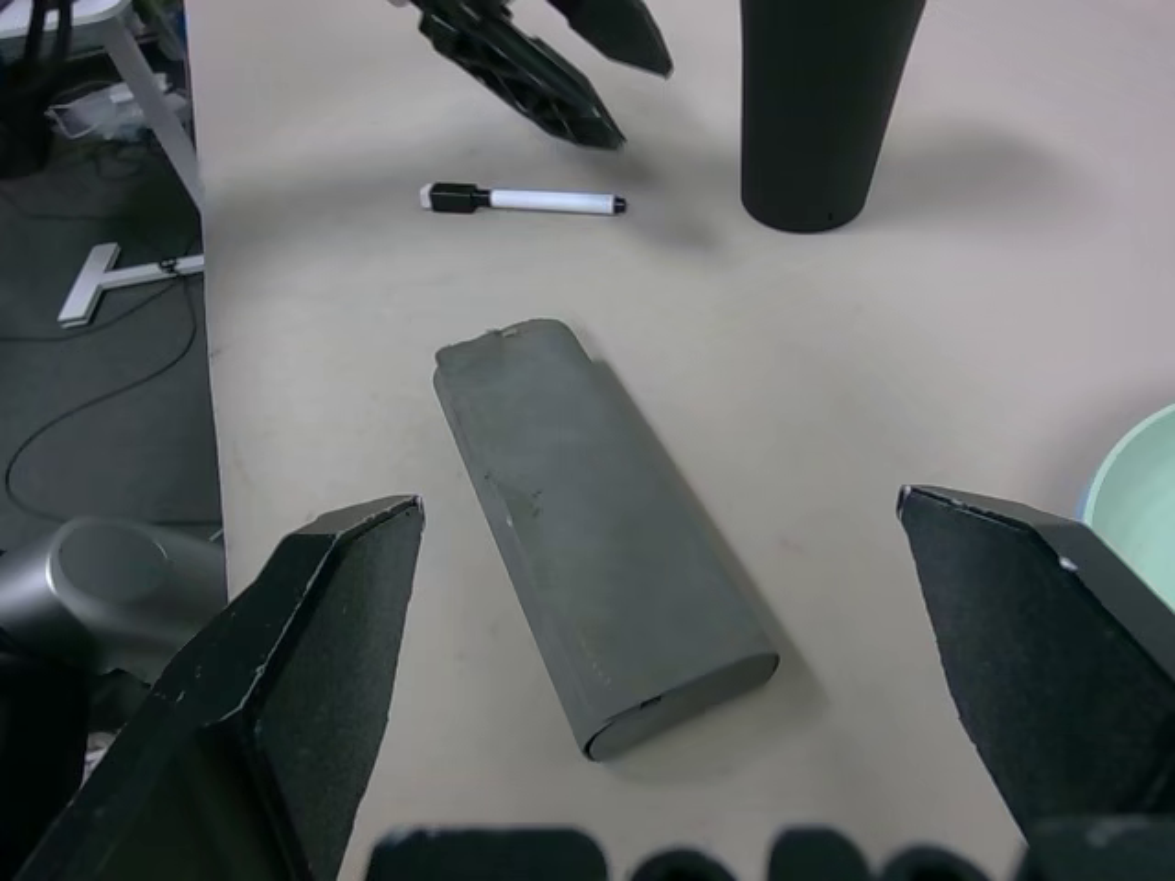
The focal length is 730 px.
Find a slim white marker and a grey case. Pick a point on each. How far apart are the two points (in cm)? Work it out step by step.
Slim white marker: at (437, 197), depth ~ 37.5 cm
Grey case: at (647, 632), depth ~ 19.3 cm
Gap across the image ~ 19.8 cm
Depth gap = 37.5 - 19.3 = 18.2 cm
Total distance = sqrt(gap across the image**2 + depth gap**2) = sqrt(19.8**2 + 18.2**2) = 26.9 cm
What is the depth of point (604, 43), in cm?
31.4
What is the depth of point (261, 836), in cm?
6.2
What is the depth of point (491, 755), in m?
0.209
